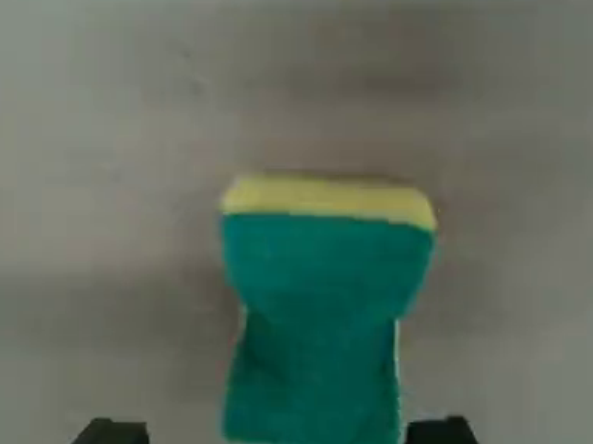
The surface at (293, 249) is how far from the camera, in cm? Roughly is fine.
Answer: 20 cm
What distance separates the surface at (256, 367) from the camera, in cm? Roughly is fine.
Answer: 22 cm
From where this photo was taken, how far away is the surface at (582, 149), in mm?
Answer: 200 mm
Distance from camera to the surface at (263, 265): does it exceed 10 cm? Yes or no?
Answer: yes
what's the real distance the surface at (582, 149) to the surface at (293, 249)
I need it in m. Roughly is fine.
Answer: 0.10 m
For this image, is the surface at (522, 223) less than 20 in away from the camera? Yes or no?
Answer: yes
